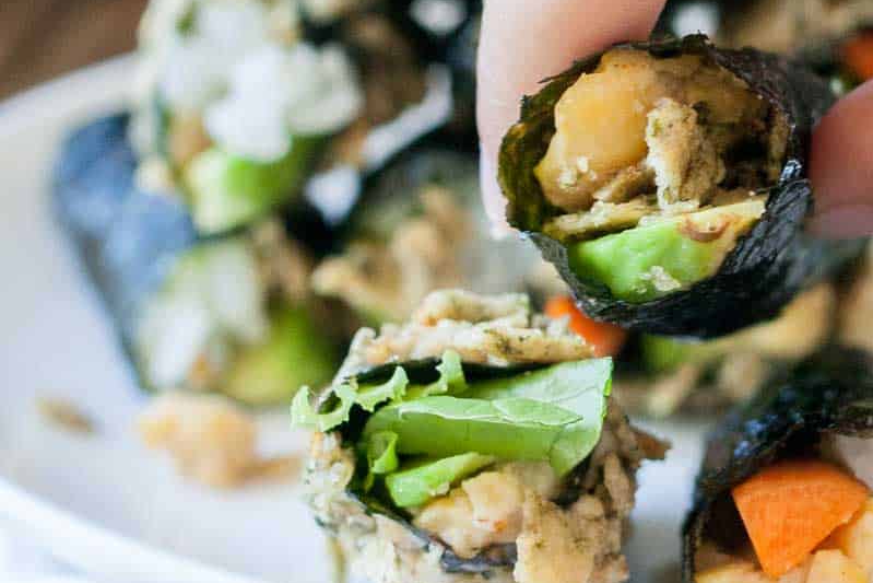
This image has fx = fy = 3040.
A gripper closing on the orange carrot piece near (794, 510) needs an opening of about 1.3 cm.
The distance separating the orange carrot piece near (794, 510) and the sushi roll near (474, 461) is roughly 3.5 cm.
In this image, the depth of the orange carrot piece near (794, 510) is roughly 32.4 cm.
